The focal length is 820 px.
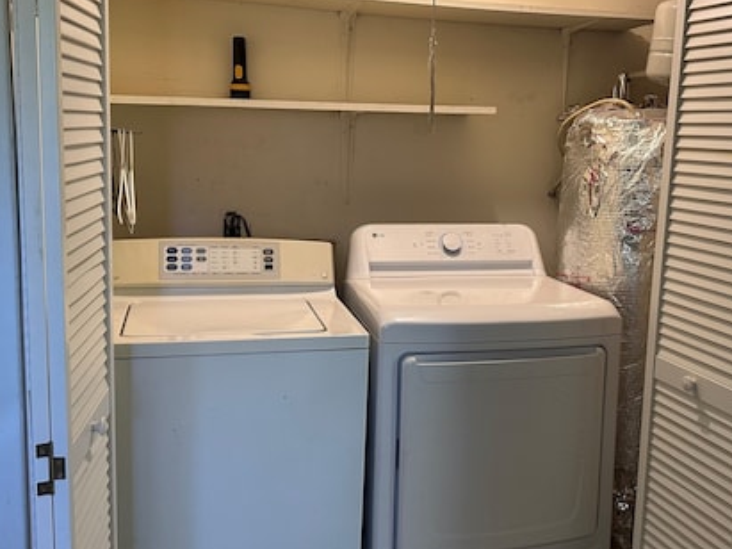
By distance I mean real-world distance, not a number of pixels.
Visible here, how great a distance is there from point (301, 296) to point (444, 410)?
63cm

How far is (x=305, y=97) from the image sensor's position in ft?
8.99

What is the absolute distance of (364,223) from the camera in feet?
9.43

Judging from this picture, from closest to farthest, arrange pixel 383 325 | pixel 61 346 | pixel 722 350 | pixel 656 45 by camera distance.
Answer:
1. pixel 61 346
2. pixel 722 350
3. pixel 383 325
4. pixel 656 45

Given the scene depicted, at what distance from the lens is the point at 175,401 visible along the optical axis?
1.99 metres

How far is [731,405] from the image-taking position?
5.62ft

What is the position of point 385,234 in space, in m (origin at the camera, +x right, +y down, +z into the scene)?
(0.06, -0.13, 2.61)

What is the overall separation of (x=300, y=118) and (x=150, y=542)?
4.57 ft

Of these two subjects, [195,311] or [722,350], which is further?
[195,311]

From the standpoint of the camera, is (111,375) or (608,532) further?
(608,532)

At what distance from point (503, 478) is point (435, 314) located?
49 cm

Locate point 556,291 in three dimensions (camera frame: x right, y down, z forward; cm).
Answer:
(58, 5, 246)

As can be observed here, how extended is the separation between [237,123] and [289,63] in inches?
10.3

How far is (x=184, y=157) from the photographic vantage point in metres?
2.69

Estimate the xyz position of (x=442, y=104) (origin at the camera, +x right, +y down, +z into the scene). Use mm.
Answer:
(271, -600, 2866)

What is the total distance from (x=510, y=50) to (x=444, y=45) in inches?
9.8

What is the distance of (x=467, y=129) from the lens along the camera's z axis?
2.90m

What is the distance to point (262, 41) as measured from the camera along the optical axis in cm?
268

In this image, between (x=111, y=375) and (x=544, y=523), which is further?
(x=544, y=523)

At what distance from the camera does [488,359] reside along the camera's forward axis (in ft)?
7.00

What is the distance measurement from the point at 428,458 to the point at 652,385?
61 centimetres

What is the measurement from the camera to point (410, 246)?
8.54ft

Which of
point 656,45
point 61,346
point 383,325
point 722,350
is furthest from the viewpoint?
point 656,45
